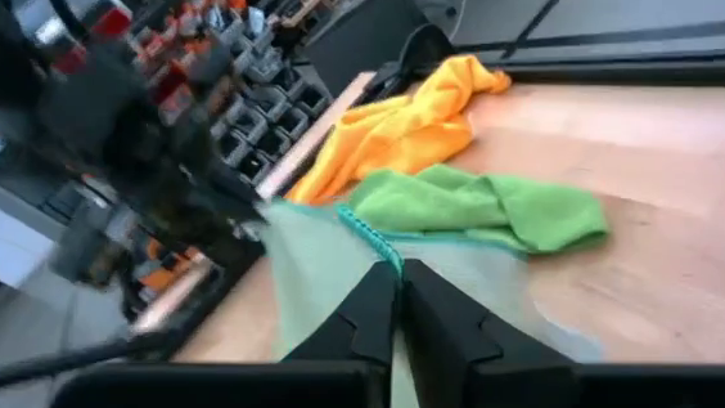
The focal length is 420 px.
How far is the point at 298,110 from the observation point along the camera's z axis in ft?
7.444

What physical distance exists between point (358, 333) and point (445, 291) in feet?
0.084

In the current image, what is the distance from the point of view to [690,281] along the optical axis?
24.4 cm

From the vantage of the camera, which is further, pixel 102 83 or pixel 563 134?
pixel 563 134

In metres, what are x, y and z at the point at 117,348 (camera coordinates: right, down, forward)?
(-0.308, 0.181, 0.511)

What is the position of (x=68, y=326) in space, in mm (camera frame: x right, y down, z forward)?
(-2526, 1050, 3480)

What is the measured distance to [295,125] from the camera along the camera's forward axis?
2268 mm

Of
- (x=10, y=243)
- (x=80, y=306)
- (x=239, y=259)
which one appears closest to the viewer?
(x=239, y=259)

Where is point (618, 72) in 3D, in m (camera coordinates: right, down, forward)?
(0.225, -0.115, 0.366)

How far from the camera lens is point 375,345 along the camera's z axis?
0.204ft

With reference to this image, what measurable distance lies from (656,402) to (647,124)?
0.366 meters

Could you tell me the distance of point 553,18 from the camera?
208.0 centimetres

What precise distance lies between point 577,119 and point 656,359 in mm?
224

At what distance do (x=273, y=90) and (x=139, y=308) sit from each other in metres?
1.349

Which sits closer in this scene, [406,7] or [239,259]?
[239,259]

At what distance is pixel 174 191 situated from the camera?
0.887ft

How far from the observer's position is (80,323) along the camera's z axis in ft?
10.932

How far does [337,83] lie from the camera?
6.685 feet

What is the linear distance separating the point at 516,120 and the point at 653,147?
0.139 m

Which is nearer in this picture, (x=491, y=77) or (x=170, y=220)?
(x=170, y=220)

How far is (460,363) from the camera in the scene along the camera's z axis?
0.063 meters

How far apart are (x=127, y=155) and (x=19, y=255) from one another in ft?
18.704

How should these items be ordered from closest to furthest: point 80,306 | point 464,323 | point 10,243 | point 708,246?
point 464,323
point 708,246
point 80,306
point 10,243
